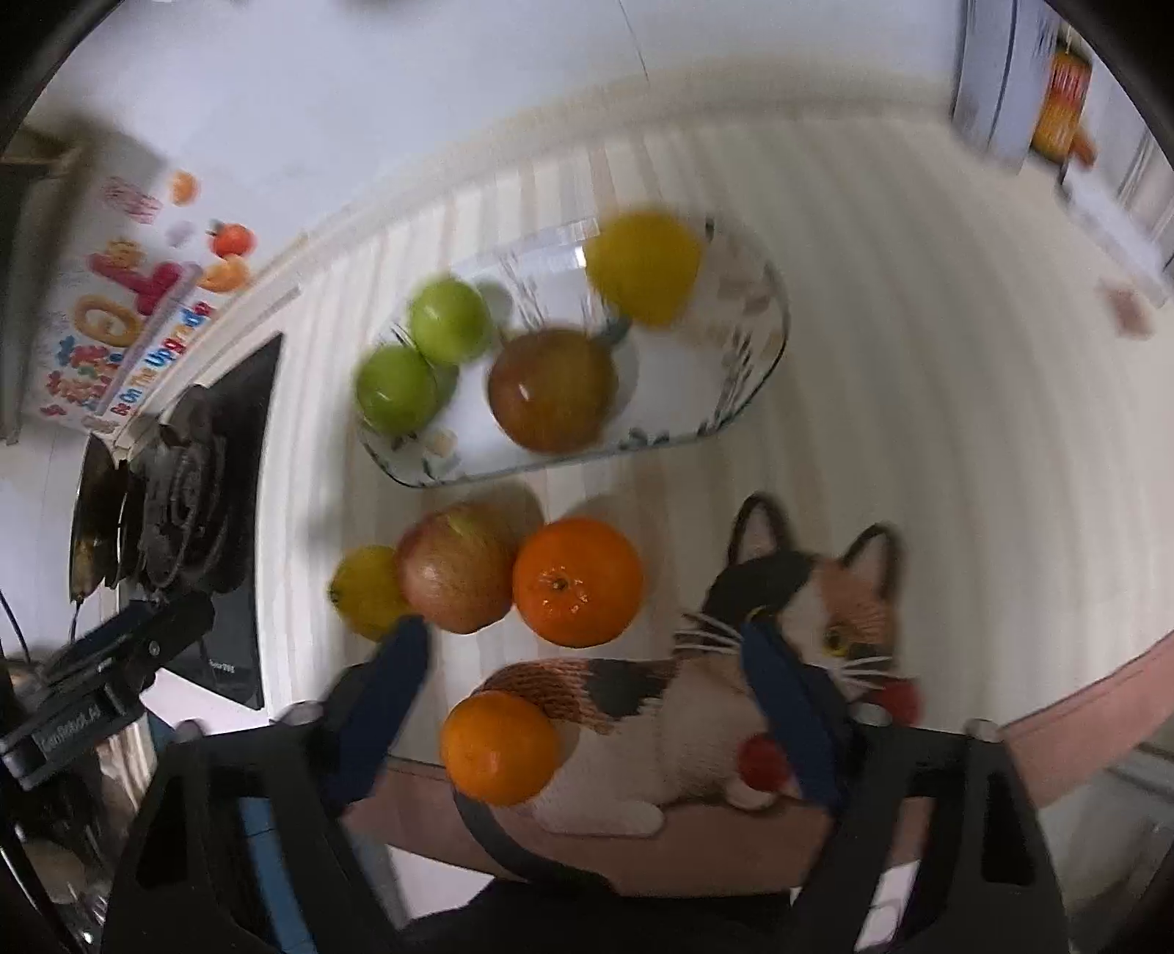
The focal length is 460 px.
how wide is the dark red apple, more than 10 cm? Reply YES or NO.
NO

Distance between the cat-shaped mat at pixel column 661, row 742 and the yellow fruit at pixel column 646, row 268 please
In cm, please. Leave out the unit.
24.1

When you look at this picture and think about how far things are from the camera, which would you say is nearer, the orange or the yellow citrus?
orange

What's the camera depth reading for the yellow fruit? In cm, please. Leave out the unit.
20.2

